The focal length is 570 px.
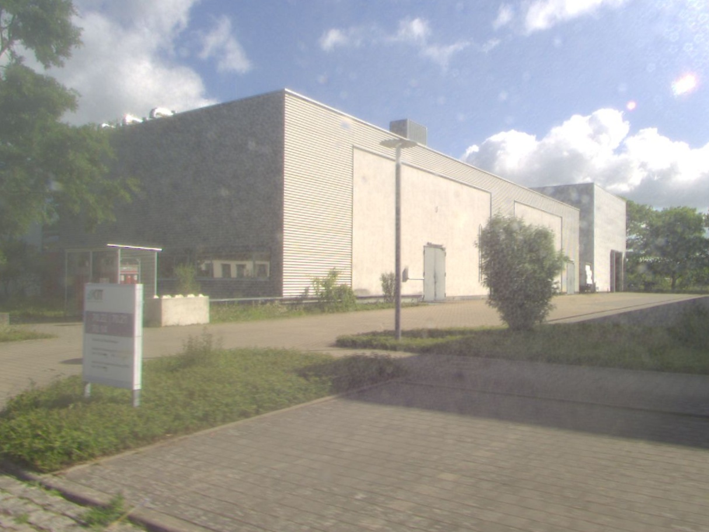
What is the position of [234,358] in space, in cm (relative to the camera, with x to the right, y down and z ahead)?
(-183, 137, 907)

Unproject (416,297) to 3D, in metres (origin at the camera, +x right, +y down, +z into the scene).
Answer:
(3.56, 1.70, 31.90)

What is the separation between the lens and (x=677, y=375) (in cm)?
820

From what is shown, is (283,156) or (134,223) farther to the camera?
(134,223)

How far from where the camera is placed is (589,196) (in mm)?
63053

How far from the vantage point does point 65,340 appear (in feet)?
43.5

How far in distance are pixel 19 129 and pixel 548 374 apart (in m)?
11.3

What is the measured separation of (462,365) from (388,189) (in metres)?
20.9

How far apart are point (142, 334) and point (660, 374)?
23.7ft

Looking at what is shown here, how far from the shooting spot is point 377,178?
28.8 meters

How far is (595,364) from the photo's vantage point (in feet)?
29.7

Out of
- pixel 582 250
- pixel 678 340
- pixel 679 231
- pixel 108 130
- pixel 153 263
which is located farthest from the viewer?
pixel 679 231

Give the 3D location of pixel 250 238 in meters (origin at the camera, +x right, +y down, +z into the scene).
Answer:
(-4.33, -1.11, 24.74)

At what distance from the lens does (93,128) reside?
13.9 m

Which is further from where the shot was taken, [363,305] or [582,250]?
[582,250]

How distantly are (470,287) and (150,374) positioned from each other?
31802 mm

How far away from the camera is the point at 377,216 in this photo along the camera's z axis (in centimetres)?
2882

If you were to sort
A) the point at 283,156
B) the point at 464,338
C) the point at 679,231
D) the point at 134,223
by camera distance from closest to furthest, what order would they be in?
the point at 464,338
the point at 283,156
the point at 134,223
the point at 679,231

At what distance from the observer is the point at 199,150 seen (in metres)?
26.9

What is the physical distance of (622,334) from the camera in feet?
41.0

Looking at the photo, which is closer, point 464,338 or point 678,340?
point 678,340

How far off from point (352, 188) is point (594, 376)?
784 inches

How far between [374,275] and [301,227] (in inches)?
223
